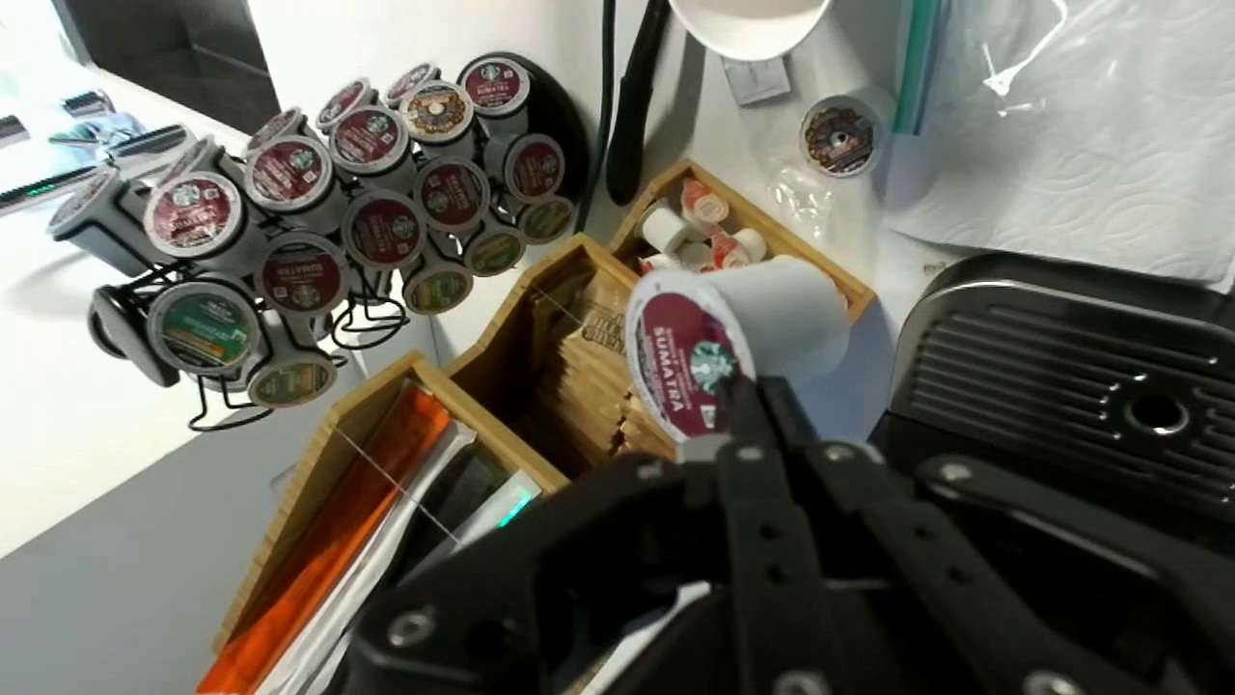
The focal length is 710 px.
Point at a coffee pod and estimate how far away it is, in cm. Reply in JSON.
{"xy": [96, 220], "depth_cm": 38.6}
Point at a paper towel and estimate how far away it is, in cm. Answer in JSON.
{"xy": [1074, 170], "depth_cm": 38.6}
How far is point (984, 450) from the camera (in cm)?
46.6
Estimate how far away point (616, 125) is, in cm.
54.0
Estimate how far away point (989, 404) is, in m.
0.452
